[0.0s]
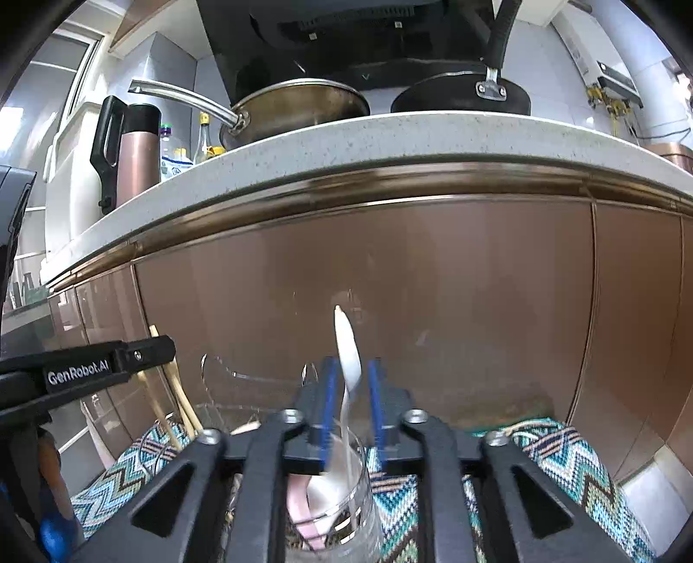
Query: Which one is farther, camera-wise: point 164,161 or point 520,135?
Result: point 164,161
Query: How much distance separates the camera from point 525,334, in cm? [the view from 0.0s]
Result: 23.3 centimeters
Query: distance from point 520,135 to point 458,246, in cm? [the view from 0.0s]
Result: 12.9 centimeters
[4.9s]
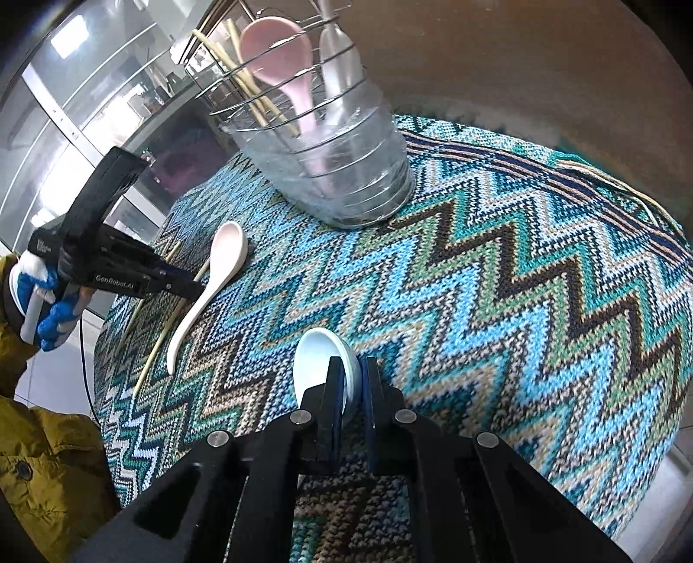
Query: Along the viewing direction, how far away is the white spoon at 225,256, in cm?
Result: 20.4 centimeters
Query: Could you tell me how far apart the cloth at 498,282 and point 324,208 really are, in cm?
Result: 11.7 centimeters
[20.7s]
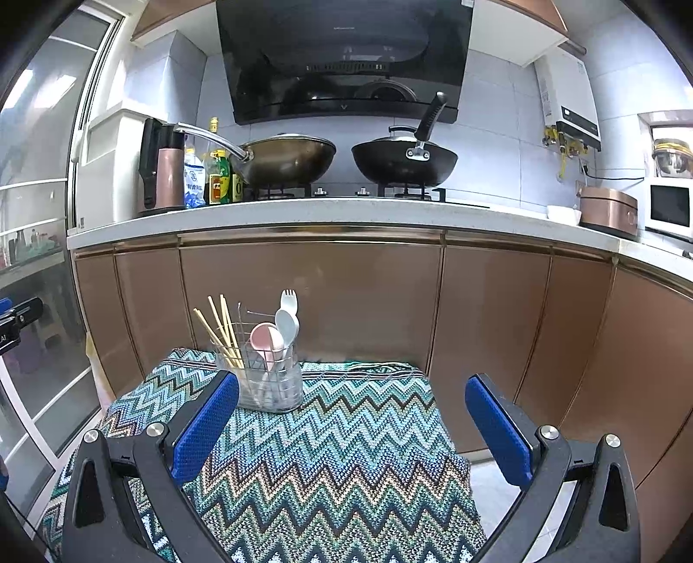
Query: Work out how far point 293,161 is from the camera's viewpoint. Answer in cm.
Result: 63.9 centimeters
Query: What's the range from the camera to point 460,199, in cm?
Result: 99.3 centimeters
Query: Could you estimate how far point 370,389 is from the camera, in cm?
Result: 47.8 centimeters
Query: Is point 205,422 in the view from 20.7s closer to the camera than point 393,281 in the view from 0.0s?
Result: yes
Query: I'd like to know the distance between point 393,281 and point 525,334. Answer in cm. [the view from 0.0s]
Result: 15.2 centimeters
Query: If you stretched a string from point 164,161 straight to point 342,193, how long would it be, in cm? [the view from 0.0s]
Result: 50.1 centimeters
